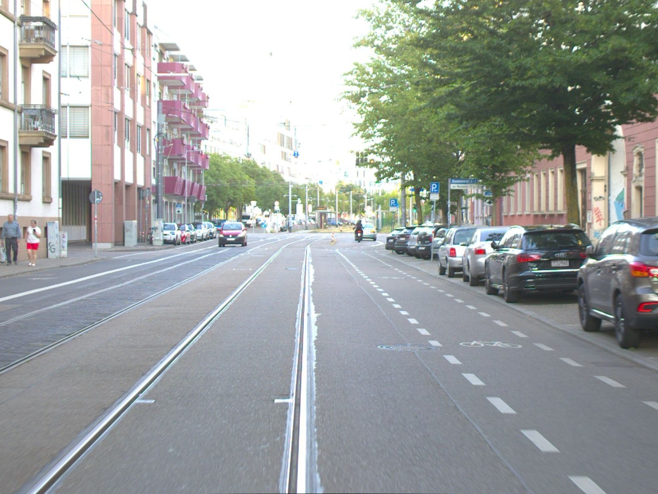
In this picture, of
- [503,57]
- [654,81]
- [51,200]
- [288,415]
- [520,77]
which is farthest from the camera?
[51,200]

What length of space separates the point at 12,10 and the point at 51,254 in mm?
8424

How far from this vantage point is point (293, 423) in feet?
34.8

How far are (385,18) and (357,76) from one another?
2.98 metres

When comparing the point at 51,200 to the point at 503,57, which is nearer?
the point at 503,57

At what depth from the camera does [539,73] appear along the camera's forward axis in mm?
27446

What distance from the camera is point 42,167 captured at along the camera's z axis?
177ft

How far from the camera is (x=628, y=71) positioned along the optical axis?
32.2m

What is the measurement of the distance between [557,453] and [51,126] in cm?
4641

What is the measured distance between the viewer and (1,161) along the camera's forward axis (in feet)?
154

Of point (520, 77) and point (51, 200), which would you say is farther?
point (51, 200)

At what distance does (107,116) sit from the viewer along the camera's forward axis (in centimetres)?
7889

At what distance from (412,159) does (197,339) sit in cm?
4556

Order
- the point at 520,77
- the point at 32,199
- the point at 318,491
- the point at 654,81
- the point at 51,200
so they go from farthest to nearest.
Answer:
the point at 51,200, the point at 32,199, the point at 520,77, the point at 654,81, the point at 318,491

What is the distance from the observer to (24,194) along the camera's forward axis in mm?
50038

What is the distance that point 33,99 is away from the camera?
51701 millimetres

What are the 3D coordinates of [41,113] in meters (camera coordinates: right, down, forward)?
(-10.99, -5.07, 53.73)

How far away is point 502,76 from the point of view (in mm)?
30838

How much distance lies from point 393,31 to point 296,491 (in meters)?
56.6

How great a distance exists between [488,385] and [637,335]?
14.3 ft

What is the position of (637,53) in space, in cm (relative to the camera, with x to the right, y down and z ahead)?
(590, -366, 2694)

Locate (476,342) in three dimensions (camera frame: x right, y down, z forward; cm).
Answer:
(194, 124, 1845)

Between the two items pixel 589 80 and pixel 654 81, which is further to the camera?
pixel 589 80
